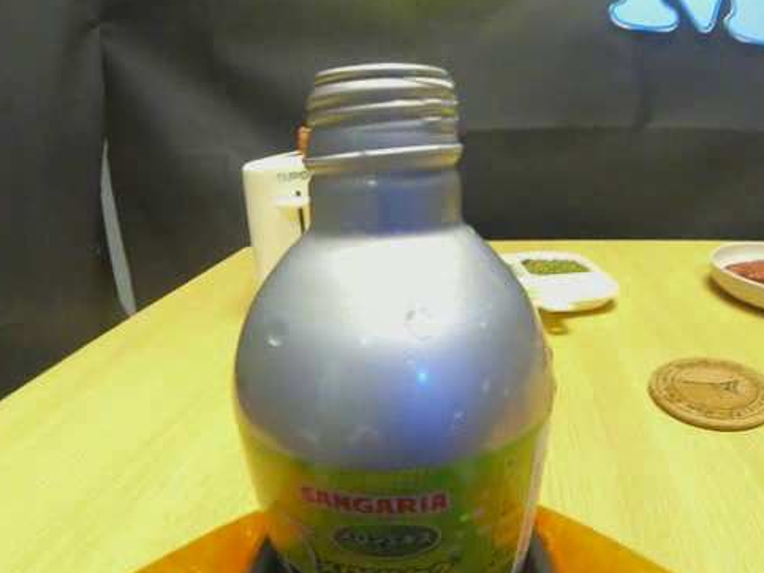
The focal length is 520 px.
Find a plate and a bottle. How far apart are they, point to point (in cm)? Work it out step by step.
Plate: pixel (760, 295), depth ≈ 41.1 cm
Bottle: pixel (394, 353), depth ≈ 7.9 cm
Offset across the image ≈ 33.7 cm
Depth offset = 41.1 − 7.9 = 33.2 cm
Distance = √(offset across the image² + depth offset²) = √(33.7² + 33.2²) = 47.3 cm
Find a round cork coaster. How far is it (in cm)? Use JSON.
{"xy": [711, 393], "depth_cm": 30.5}
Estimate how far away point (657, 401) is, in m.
0.308
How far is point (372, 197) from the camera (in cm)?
8.5
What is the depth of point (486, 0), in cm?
61.5
